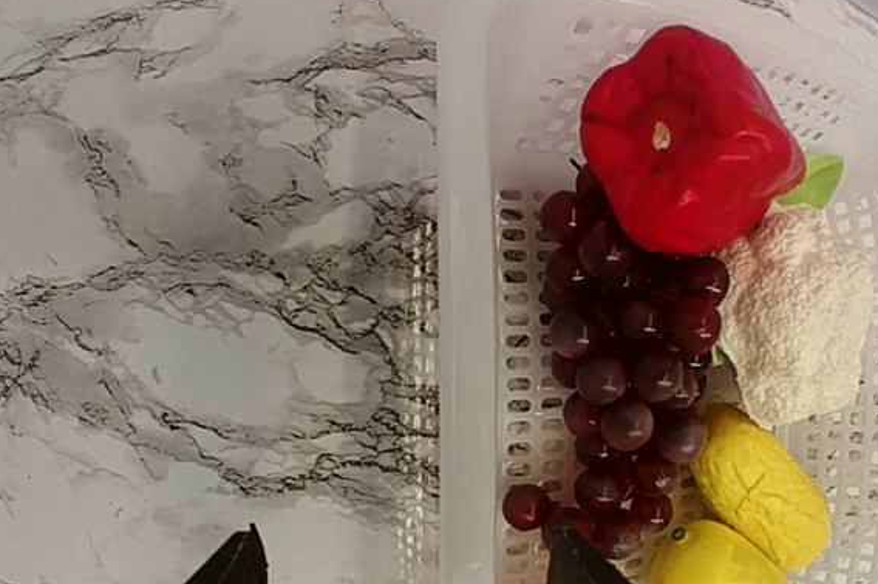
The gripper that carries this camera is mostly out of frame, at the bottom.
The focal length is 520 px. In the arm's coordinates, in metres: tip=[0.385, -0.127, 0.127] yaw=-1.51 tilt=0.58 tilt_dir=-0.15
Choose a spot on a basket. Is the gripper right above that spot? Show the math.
Basket: at (534, 25)
Going straight down, the gripper lands at: (366, 452)
Gap right in the image ≈ 0.048 m
Gap up in the image ≈ 0.143 m
Image right, in the arm's axes = (cos(yaw), sin(yaw)) = (cos(-1.51), sin(-1.51)) = (0.061, -0.998)
Image up, in the arm's axes = (-sin(yaw), cos(yaw)) = (0.998, 0.061)
Move = gap right * image right + gap up * image up = 0.048 * (0.061, -0.998) + 0.143 * (0.998, 0.061) = (0.146, -0.039) m
New position = tip + move = (0.385, -0.127) + (0.146, -0.039) = (0.531, -0.166) m
Distance to move = sqrt(0.146^2 + (-0.039)^2) = 0.151 m
Lined up (within 0.02 m)? 0.151 >= 0.02, so no
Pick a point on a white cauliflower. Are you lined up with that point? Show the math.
White cauliflower: at (798, 303)
Going straight down, the gripper lands at: (366, 452)
Gap right in the image ≈ 0.152 m
Gap up in the image ≈ 0.053 m
Image right, in the arm's axes = (cos(yaw), sin(yaw)) = (cos(-1.51), sin(-1.51)) = (0.061, -0.998)
Image up, in the arm's axes = (-sin(yaw), cos(yaw)) = (0.998, 0.061)
Move = gap right * image right + gap up * image up = 0.152 * (0.061, -0.998) + 0.053 * (0.998, 0.061) = (0.062, -0.148) m
New position = tip + move = (0.385, -0.127) + (0.062, -0.148) = (0.447, -0.275) m
Distance to move = sqrt(0.062^2 + (-0.148)^2) = 0.160 m
Lined up (within 0.02 m)? 0.160 >= 0.02, so no
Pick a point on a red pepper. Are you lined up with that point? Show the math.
Red pepper: at (691, 152)
Going straight down, the gripper lands at: (366, 452)
Gap right in the image ≈ 0.091 m
Gap up in the image ≈ 0.098 m
Image right, in the arm's axes = (cos(yaw), sin(yaw)) = (cos(-1.51), sin(-1.51)) = (0.061, -0.998)
Image up, in the arm's axes = (-sin(yaw), cos(yaw)) = (0.998, 0.061)
Move = gap right * image right + gap up * image up = 0.091 * (0.061, -0.998) + 0.098 * (0.998, 0.061) = (0.103, -0.085) m
New position = tip + move = (0.385, -0.127) + (0.103, -0.085) = (0.488, -0.212) m
Distance to move = sqrt(0.103^2 + (-0.085)^2) = 0.134 m
Lined up (within 0.02 m)? 0.134 >= 0.02, so no
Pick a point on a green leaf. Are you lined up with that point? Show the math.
Green leaf: at (826, 169)
Going straight down, the gripper lands at: (366, 452)
Gap right in the image ≈ 0.236 m
Gap up in the image ≈ 0.127 m
Image right, in the arm's axes = (cos(yaw), sin(yaw)) = (cos(-1.51), sin(-1.51)) = (0.061, -0.998)
Image up, in the arm's axes = (-sin(yaw), cos(yaw)) = (0.998, 0.061)
Move = gap right * image right + gap up * image up = 0.236 * (0.061, -0.998) + 0.127 * (0.998, 0.061) = (0.141, -0.228) m
New position = tip + move = (0.385, -0.127) + (0.141, -0.228) = (0.526, -0.355) m
Distance to move = sqrt(0.141^2 + (-0.228)^2) = 0.268 m
Lined up (within 0.02 m)? 0.268 >= 0.02, so no
